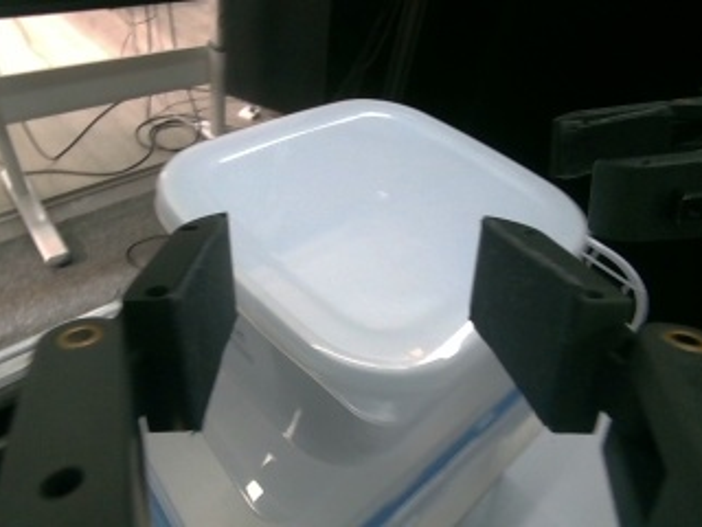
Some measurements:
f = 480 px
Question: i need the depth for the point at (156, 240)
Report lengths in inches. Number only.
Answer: 58.6

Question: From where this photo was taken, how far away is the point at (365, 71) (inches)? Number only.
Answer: 66.8

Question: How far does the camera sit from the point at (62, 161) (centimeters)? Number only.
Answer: 165.4

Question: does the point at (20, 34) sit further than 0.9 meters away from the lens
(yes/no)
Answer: Yes

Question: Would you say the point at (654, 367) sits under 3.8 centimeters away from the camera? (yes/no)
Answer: No

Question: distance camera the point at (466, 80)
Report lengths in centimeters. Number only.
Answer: 144.8

